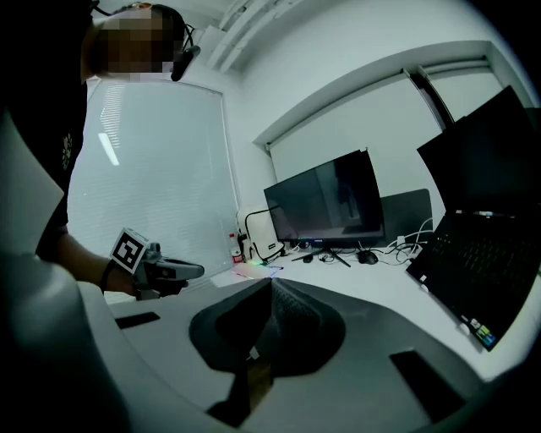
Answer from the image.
Q1. How far from the camera would you say the spot at pixel [173, 135] is? (Unit: cm) A rough figure will do. Answer in JSON.
A1. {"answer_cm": 67}

Q2. Find the depth of the spot at pixel [281, 142]. (Unit: cm) A rough figure will do. Answer in JSON.
A2. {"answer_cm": 109}

Q3. What depth does the camera see the spot at pixel [275, 258] at? (Unit: cm) A rough figure will do. Answer in JSON.
A3. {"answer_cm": 81}

Q4. Taking 40 cm as the threshold, is the spot at pixel [267, 205] beyond it from the camera? Answer in JSON.
A4. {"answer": true}

Q5. Depth estimate for the spot at pixel [210, 273], please. (Unit: cm) A rough figure will do. Answer in JSON.
A5. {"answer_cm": 73}

Q6. please estimate depth for the spot at pixel [271, 148]
(Unit: cm) A rough figure will do. Answer in JSON.
A6. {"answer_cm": 119}

Q7. Not the pixel distance, the real one: how far is the spot at pixel [271, 148] from the spot at pixel [173, 135]? (Unit: cm) A rough figure will do. Answer in JSON.
A7. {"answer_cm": 86}

Q8. What distance separates the spot at pixel [205, 157] from the camera? (Unit: cm) A rough figure will do. Answer in JSON.
A8. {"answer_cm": 84}

